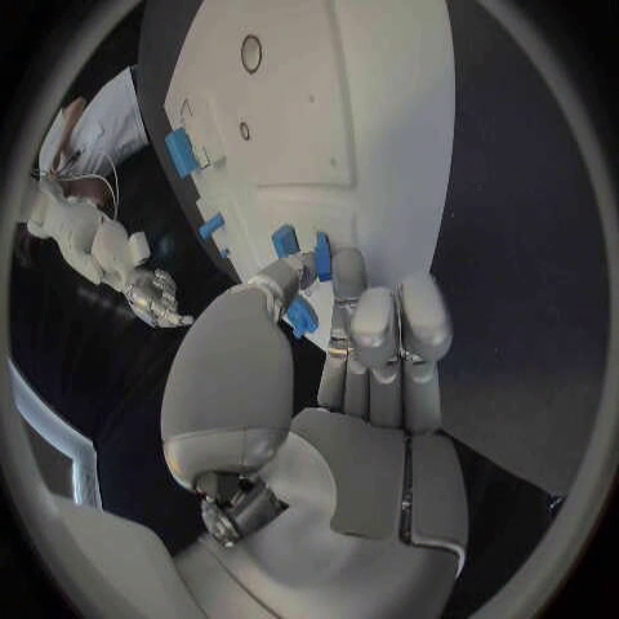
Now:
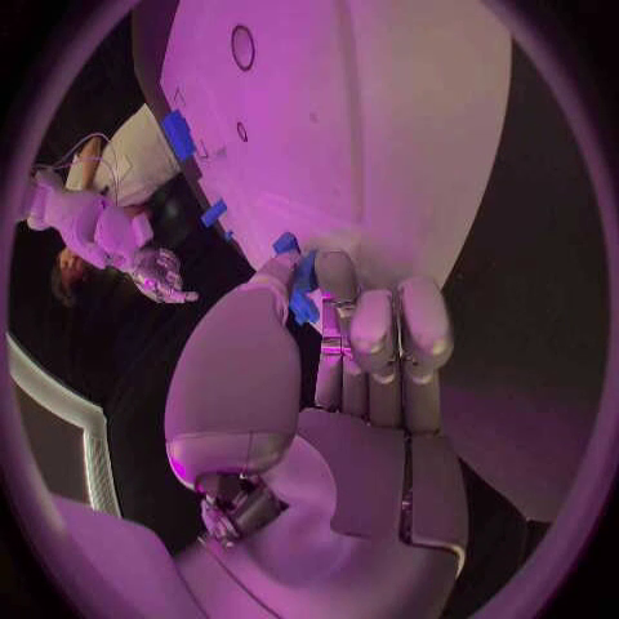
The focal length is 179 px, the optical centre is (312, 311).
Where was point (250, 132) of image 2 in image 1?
[253, 129]
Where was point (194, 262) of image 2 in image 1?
[188, 295]
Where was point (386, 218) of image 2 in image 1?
[379, 180]
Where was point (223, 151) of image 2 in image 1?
[224, 162]
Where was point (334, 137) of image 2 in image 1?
[330, 112]
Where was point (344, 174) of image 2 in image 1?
[340, 143]
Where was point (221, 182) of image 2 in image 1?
[219, 198]
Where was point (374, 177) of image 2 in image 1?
[366, 144]
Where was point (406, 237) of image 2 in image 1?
[400, 193]
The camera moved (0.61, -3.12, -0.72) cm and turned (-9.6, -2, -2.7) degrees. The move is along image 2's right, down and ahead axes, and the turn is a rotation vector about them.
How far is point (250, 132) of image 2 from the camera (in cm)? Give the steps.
In image 1: (253, 129)
Lens distortion: too large to triangulate
Depth by eye ≈ 9.1 cm
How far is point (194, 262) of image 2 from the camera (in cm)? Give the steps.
In image 1: (188, 295)
Lens distortion: too large to triangulate
Depth by eye ≈ 105.2 cm
